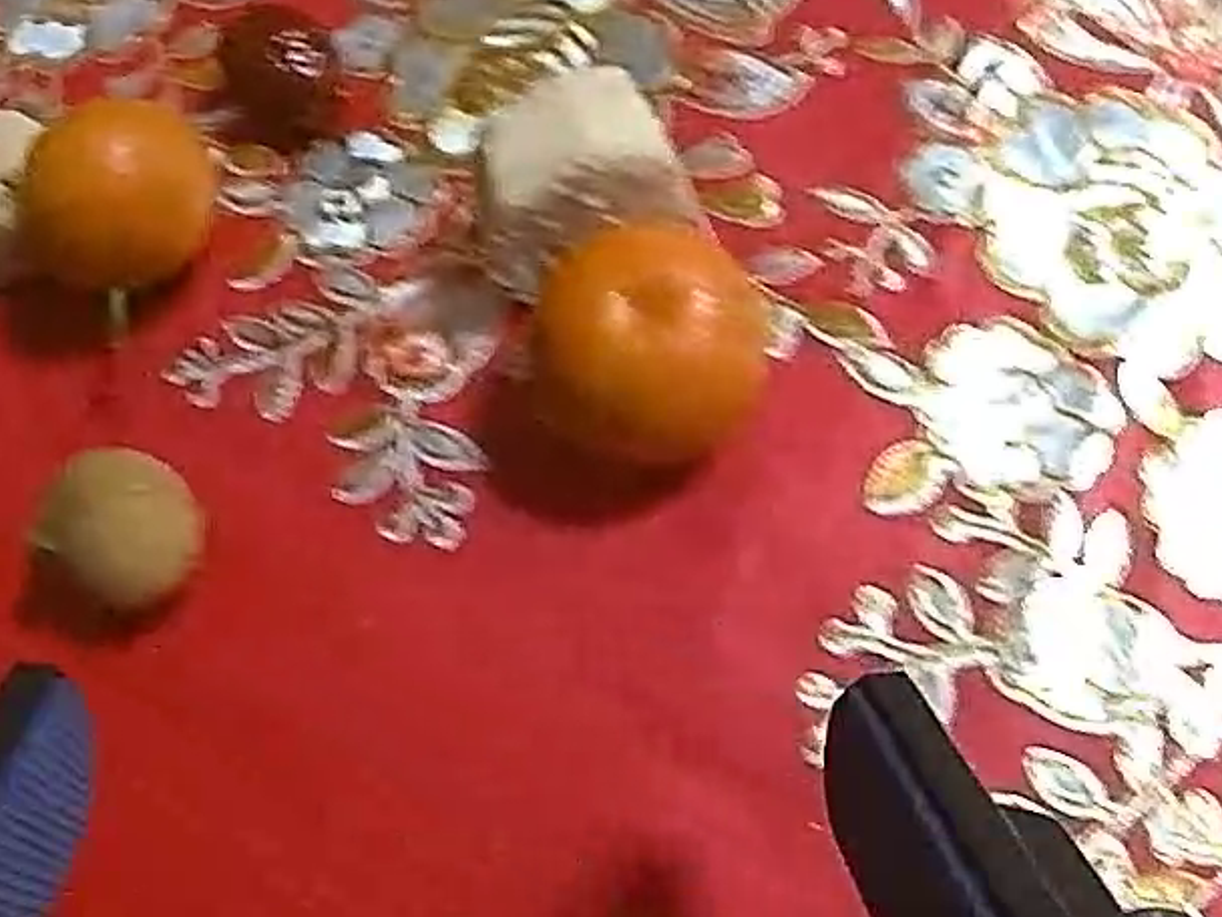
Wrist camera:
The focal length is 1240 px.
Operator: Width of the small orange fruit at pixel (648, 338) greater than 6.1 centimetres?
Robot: no
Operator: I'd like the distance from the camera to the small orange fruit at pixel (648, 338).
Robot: 15.7 centimetres
